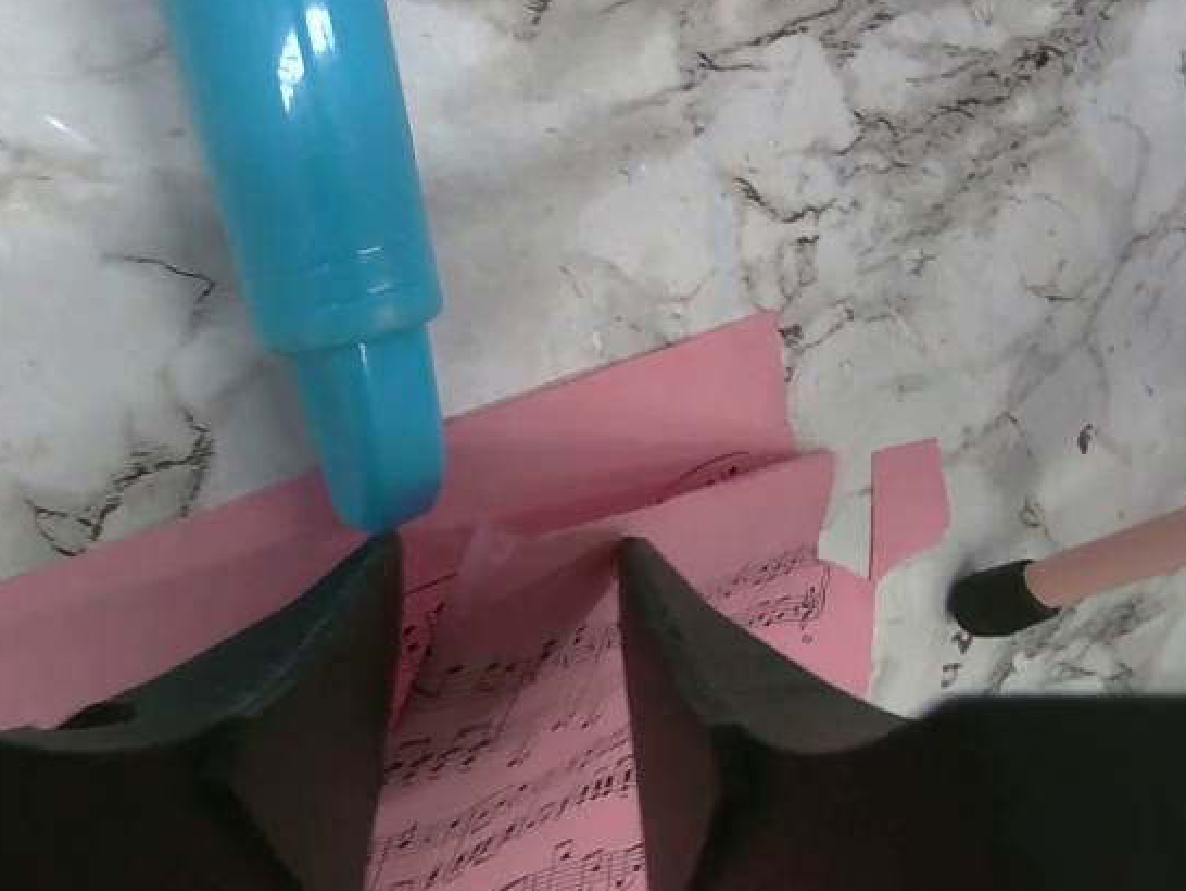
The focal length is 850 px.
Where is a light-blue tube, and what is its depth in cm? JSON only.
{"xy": [272, 1], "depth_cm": 10.7}
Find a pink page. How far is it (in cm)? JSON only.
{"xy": [51, 642], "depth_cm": 14.4}
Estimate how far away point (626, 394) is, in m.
0.188
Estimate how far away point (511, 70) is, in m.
0.166
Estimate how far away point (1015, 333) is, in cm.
25.1
